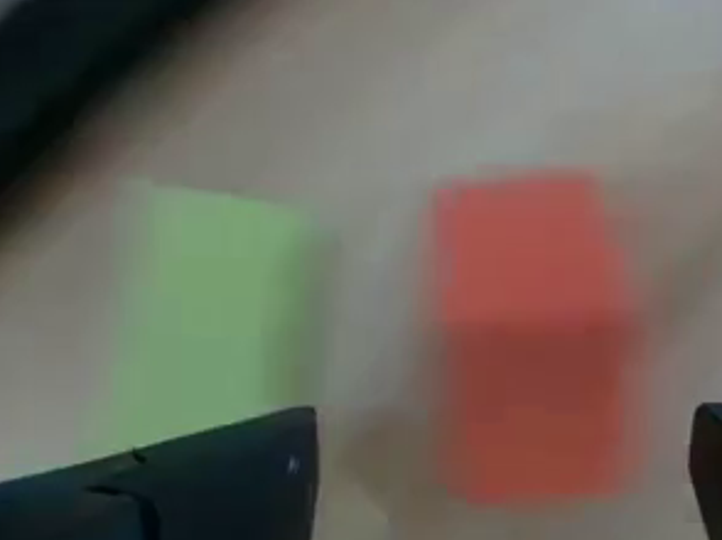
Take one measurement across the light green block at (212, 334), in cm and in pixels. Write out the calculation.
True size ≈ 3.2 cm
Endpoints: (120, 316), (294, 350)
Apparent size = √((294 - 120)² + (350 - 316)²) = 177 px
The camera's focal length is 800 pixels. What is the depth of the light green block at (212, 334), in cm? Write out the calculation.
Depth = focal length × true size / apparent size = 800 × 3.2 / 177 = 14.5 cm
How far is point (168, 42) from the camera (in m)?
0.150
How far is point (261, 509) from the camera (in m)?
0.082
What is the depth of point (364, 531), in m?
0.139
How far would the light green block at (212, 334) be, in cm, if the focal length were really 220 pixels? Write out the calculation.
Depth = focal length × true size / apparent size = 220 × 3.2 / 177 = 4.0 cm
